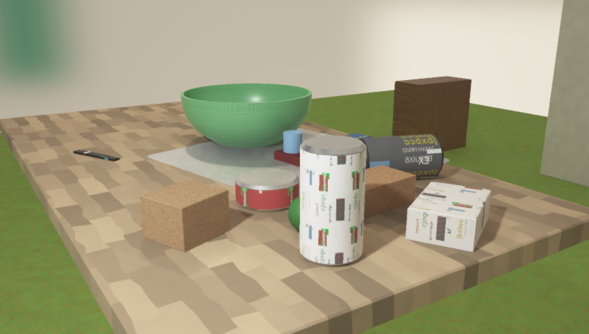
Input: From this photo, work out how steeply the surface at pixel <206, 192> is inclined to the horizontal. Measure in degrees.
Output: 0°.
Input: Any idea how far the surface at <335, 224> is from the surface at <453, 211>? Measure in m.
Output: 0.147 metres.
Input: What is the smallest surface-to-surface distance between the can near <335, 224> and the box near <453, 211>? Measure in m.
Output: 0.061 metres.
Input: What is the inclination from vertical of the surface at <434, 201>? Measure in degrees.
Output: 90°.
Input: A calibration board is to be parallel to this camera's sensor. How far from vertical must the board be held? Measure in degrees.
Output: 17°.
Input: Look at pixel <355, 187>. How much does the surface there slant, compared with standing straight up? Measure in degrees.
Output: 0°.
